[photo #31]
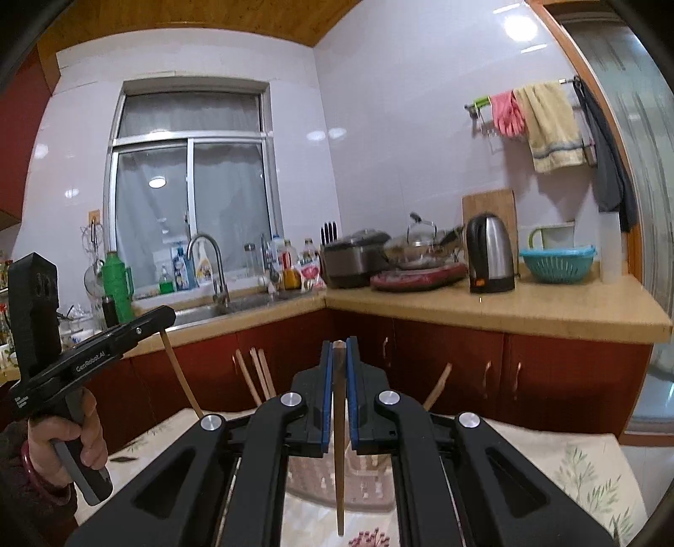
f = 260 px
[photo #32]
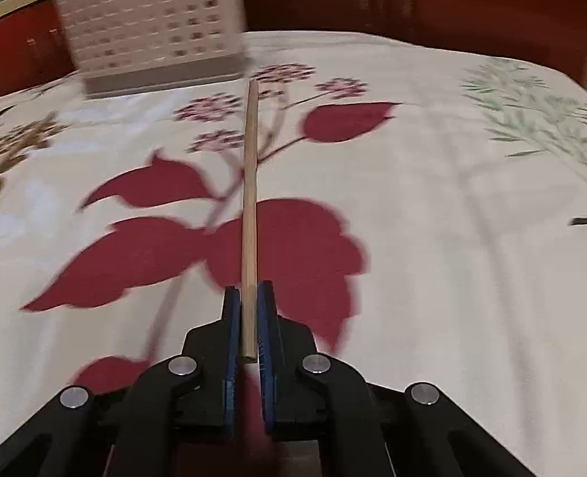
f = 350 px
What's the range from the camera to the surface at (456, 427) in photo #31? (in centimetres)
5.9

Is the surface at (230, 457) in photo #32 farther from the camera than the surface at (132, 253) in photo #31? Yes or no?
no

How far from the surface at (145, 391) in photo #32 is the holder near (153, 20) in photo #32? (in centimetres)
30.5

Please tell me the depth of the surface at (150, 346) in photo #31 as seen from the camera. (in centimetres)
63.8

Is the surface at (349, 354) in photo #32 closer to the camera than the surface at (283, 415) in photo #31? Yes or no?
no

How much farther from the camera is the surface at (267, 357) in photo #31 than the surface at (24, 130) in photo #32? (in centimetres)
61.8

